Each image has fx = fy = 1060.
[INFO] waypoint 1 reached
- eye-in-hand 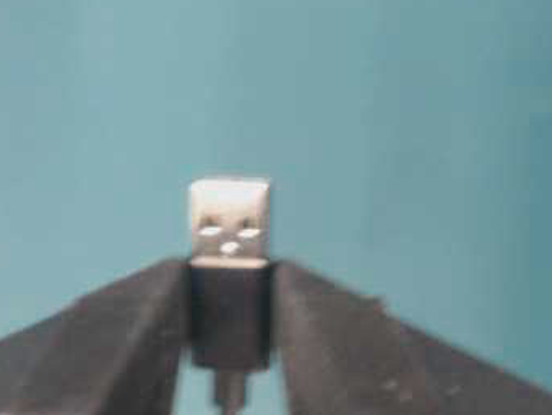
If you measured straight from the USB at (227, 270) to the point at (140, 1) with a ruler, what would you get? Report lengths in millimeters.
Somewhere around 134 millimetres.

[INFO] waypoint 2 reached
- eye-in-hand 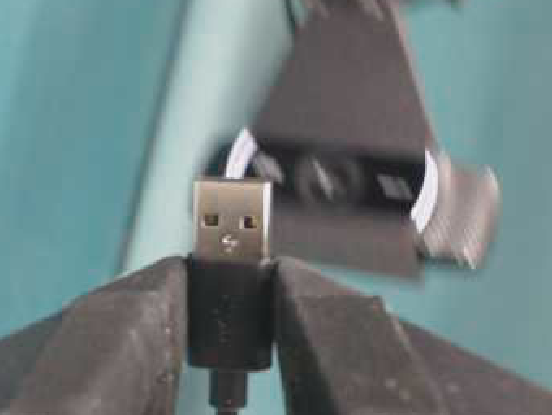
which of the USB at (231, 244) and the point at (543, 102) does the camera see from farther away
The point at (543, 102) is deeper.

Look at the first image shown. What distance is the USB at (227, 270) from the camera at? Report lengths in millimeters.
The camera is 152 millimetres from the USB at (227, 270).

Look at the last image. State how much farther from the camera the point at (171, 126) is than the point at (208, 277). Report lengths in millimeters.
The point at (171, 126) sits 458 millimetres further back.

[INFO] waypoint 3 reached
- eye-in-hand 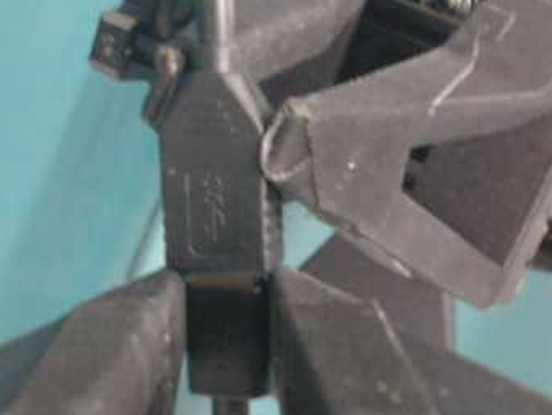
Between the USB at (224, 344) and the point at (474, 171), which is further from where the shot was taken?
I'd go with the point at (474, 171).

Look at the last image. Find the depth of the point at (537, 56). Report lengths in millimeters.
I'd estimate 156 millimetres.

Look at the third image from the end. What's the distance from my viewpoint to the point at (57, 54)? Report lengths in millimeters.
I'd estimate 261 millimetres.

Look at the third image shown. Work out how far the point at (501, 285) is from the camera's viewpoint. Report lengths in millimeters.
It's 177 millimetres away.

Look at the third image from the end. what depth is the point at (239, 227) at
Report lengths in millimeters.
Close to 154 millimetres.

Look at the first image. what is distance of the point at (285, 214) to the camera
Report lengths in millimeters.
290 millimetres, roughly.

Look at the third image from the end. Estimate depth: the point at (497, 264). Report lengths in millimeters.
Approximately 315 millimetres.

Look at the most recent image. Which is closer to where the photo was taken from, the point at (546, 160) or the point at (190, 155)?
I'd say the point at (190, 155).

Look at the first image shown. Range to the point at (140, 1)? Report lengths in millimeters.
About 268 millimetres from the camera.

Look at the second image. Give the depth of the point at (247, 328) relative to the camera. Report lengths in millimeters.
The point at (247, 328) sits about 155 millimetres away.

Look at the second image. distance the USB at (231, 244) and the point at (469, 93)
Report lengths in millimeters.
About 481 millimetres apart.

